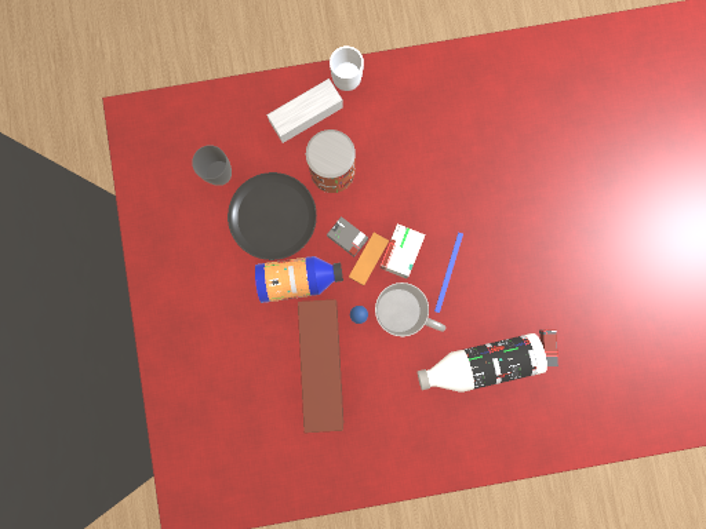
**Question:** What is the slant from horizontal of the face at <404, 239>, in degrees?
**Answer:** 0°

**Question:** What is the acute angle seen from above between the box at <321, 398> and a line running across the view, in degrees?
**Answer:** 87°

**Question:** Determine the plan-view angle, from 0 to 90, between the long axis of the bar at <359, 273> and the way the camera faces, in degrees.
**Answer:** 28°

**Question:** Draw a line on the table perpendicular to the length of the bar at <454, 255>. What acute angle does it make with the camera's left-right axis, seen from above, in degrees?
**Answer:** 17°

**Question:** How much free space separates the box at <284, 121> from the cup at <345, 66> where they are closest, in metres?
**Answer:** 0.007 metres

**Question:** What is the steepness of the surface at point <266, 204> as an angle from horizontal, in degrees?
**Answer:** 0°

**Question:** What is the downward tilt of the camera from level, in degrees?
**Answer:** 84°

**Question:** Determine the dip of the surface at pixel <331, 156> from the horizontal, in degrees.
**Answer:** 0°

